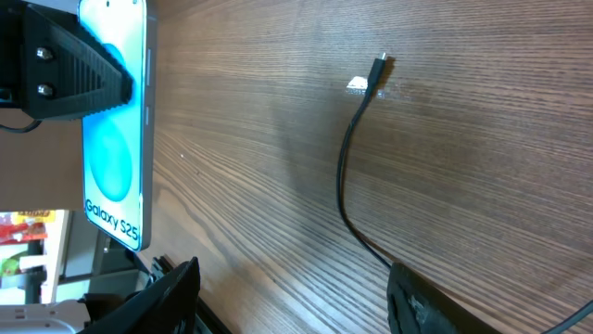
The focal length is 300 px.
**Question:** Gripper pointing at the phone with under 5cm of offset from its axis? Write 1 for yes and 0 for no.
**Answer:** 0

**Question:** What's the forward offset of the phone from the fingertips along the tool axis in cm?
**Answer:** ~10.0cm

